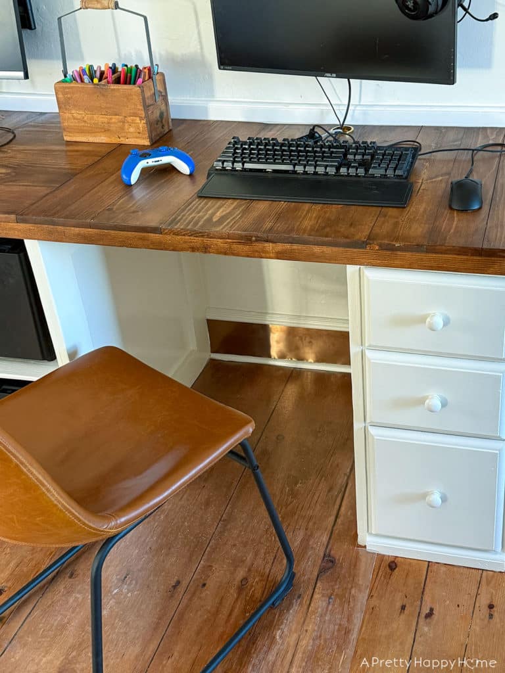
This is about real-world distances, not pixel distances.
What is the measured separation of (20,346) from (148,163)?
1.62 feet

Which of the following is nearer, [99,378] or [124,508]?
[124,508]

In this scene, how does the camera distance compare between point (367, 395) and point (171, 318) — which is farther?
point (171, 318)

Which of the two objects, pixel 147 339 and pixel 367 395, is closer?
pixel 367 395

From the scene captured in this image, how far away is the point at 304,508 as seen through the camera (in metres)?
1.79

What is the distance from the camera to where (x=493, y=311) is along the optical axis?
1266 mm

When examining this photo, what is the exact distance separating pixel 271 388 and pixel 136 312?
483mm

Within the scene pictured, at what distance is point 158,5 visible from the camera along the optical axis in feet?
5.92

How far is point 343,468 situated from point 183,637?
586mm

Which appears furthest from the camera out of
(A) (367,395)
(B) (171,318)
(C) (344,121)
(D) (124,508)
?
(B) (171,318)

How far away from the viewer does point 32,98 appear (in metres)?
2.03

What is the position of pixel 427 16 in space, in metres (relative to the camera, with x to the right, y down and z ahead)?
(0.32, -0.59, 1.41)

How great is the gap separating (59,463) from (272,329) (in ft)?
3.32

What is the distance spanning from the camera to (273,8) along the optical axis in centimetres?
156

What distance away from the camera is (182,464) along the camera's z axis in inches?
50.1

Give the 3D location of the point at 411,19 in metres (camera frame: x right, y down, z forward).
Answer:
(0.30, -0.59, 1.43)

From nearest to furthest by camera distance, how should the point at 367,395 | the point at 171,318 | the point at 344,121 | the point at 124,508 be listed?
the point at 124,508 < the point at 367,395 < the point at 344,121 < the point at 171,318

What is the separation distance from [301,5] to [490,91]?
0.46 m

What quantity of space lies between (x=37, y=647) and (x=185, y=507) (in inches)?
17.9

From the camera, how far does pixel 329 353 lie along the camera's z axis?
2209mm

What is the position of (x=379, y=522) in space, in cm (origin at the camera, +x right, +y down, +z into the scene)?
(27, 39, 161)

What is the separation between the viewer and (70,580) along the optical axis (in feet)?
5.45

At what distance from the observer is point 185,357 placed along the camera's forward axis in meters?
2.19
